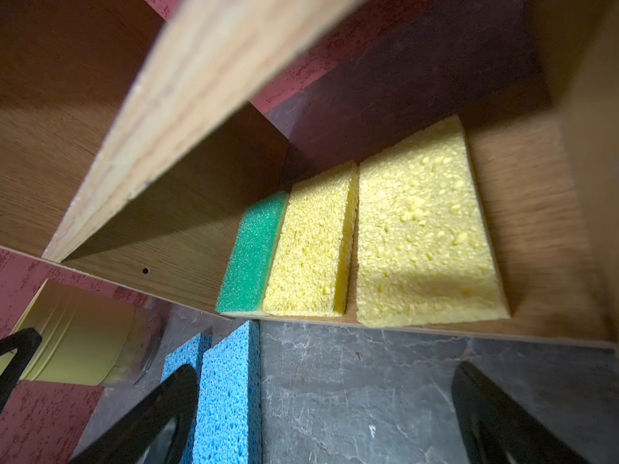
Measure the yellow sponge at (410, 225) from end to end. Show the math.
Actual size ≈ 11.9 cm
Opposite edges: (391, 147), (435, 323)
Size in pixels = √((435 - 391)² + (323 - 147)²) = 181 px
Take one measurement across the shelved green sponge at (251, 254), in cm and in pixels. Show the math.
Actual size ≈ 11.5 cm
Opposite edges: (236, 312), (268, 197)
Size in pixels = √((268 - 236)² + (312 - 197)²) = 119 px
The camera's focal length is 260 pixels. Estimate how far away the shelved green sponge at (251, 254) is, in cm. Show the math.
Depth = focal length × actual size / size in pixels = 260 × 11.5 / 119 = 25.1 cm
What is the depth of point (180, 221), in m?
0.279
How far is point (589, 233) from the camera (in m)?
0.110
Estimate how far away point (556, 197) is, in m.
0.126
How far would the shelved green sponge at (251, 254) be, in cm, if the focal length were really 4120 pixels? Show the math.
Depth = focal length × actual size / size in pixels = 4120 × 11.5 / 119 = 398.2 cm
